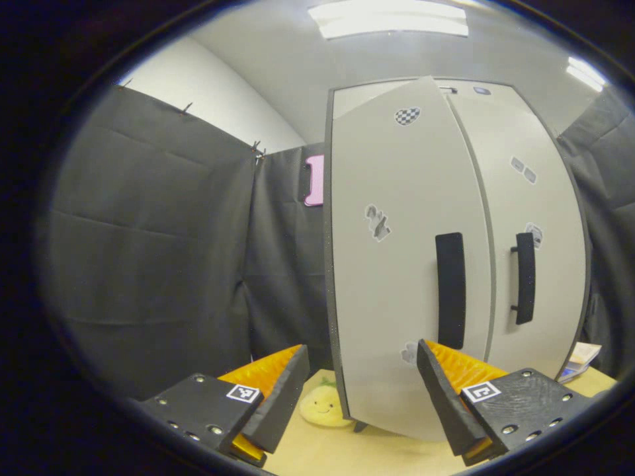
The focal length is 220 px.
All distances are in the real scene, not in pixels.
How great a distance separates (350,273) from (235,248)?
915 millimetres

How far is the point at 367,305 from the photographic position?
0.333 metres

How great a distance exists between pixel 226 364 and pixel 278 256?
0.728 m

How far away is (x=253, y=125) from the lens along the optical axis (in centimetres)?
203.5

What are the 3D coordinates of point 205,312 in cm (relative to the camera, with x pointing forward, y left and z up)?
(86.1, 55.9, -39.3)

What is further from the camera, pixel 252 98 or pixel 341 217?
pixel 252 98

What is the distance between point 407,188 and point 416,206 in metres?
0.040

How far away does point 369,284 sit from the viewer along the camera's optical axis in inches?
13.25

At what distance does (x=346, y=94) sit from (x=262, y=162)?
3.293 feet

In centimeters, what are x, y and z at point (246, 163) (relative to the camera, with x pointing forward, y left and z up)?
(129.5, 49.9, 55.9)

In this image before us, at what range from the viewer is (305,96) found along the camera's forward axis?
2181 mm

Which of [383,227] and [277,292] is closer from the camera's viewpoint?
[383,227]

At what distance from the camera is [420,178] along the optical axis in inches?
11.94

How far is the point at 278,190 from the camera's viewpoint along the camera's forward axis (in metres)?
1.229

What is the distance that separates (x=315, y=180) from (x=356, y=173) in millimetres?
812

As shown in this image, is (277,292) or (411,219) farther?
(277,292)

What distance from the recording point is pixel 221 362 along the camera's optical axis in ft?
2.649

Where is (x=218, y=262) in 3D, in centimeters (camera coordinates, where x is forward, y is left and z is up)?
(100.6, 51.8, -14.0)

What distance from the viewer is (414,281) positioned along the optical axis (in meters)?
0.289

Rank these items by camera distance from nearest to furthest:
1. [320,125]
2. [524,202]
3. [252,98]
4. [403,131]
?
1. [524,202]
2. [403,131]
3. [252,98]
4. [320,125]

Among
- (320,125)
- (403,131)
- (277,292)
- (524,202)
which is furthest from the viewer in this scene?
(320,125)

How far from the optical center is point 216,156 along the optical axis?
1.081 m

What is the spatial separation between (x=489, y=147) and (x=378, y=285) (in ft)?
1.178
